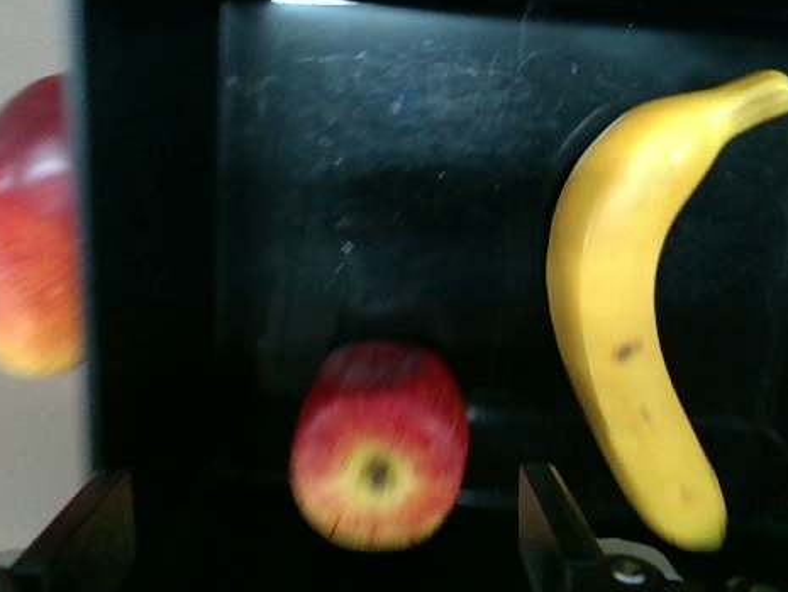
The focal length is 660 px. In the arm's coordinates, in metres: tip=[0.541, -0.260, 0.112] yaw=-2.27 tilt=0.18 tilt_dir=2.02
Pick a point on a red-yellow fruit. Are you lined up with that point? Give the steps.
Red-yellow fruit: at (27, 228)
Spot straight below the gripper: (367, 310)
Offset right in the picture ≈ -0.110 m
Offset up in the picture ≈ 0.050 m
Picture right, in the arm's axes = (cos(yaw), sin(yaw)) = (cos(-2.27), sin(-2.27)) = (-0.644, -0.765)
Picture up, in the arm's axes = (-sin(yaw), cos(yaw)) = (0.765, -0.644)
Move = offset right * picture right + offset up * picture up = -0.110 * (-0.644, -0.765) + 0.050 * (0.765, -0.644) = (0.109, 0.052) m
Goal = tip + move = (0.541, -0.260) + (0.109, 0.052) = (0.650, -0.208) m
Distance to move = sqrt(0.109^2 + 0.052^2) = 0.121 m
Lined up (within 0.02 m)? 0.121 >= 0.02, so no
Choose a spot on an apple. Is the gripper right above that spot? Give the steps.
Apple: at (380, 445)
Spot straight below the gripper: (367, 310)
Offset right in the picture ≈ 0.009 m
Offset up in the picture ≈ -0.024 m
Picture right, in the arm's axes = (cos(yaw), sin(yaw)) = (cos(-2.27), sin(-2.27)) = (-0.644, -0.765)
Picture up, in the arm's axes = (-sin(yaw), cos(yaw)) = (0.765, -0.644)
Move = offset right * picture right + offset up * picture up = 0.009 * (-0.644, -0.765) + (-0.024) * (0.765, -0.644) = (-0.024, 0.009) m
Goal = tip + move = (0.541, -0.260) + (-0.024, 0.009) = (0.517, -0.251) m
Distance to move = sqrt((-0.024)^2 + 0.009^2) = 0.026 m
Lined up (within 0.02 m)? 0.026 >= 0.02, so no
